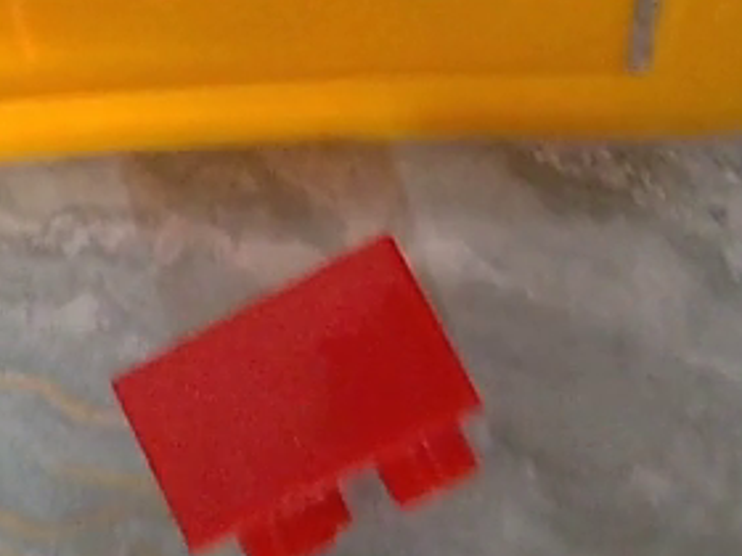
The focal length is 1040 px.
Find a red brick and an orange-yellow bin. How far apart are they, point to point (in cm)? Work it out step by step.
Red brick: pixel (292, 393), depth ≈ 9.9 cm
Orange-yellow bin: pixel (192, 1), depth ≈ 9.7 cm
Offset across the image ≈ 3.8 cm
Depth offset = 9.9 − 9.7 = 0.2 cm
Straight-line distance = √(offset across the image² + depth offset²) = √(3.8² + 0.2²) = 3.8 cm
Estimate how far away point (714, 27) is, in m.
0.09
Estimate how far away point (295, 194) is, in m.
0.13
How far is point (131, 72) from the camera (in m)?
0.10
